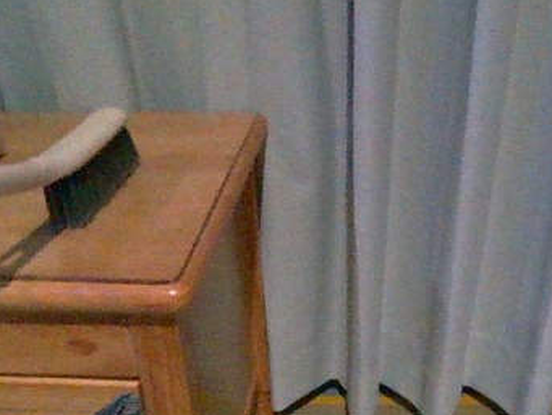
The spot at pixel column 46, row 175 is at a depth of 20.0 inches.
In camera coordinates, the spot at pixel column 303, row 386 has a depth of 38.8 inches.
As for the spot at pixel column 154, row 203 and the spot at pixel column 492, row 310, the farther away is the spot at pixel column 492, row 310.
